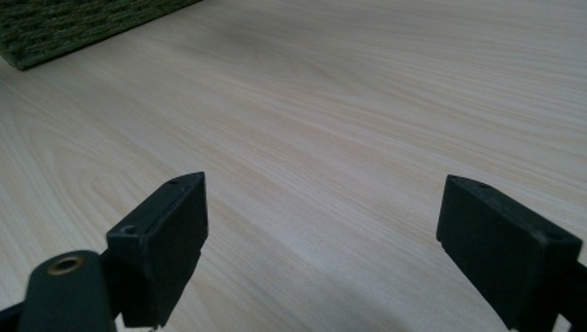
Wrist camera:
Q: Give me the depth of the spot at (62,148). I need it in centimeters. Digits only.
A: 21.2
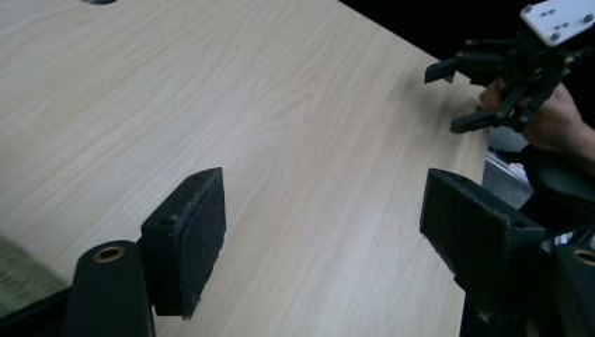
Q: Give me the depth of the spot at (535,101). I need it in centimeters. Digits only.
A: 31.8
